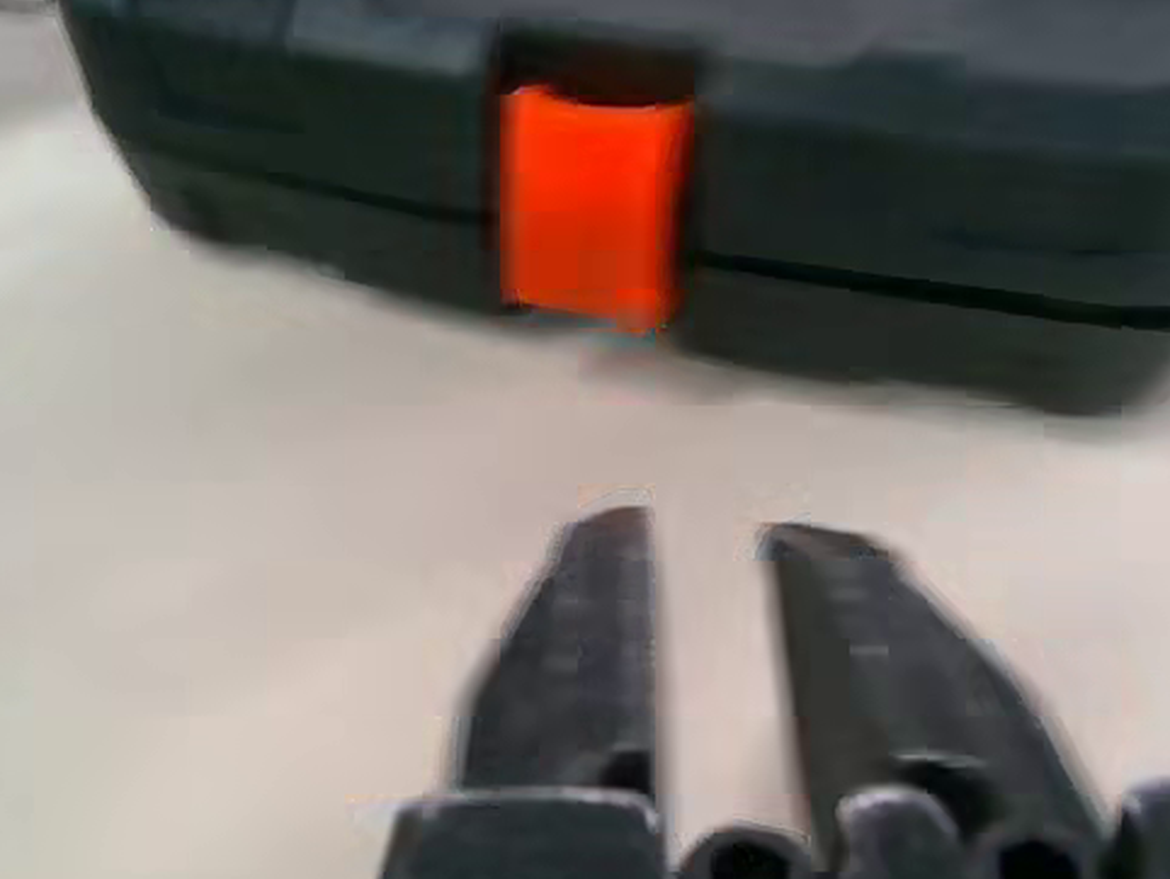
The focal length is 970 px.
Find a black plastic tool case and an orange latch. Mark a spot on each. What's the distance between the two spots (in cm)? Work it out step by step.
Black plastic tool case: at (991, 163), depth ≈ 14.7 cm
Orange latch: at (588, 171), depth ≈ 15.6 cm
Gap across the image ≈ 6.2 cm
Depth gap = 15.6 − 14.7 = 0.9 cm
Distance = √(gap across the image² + depth gap²) = √(6.2² + 0.9²) = 6.3 cm
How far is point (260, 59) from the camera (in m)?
0.168
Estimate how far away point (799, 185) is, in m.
0.156
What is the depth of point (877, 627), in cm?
8.2
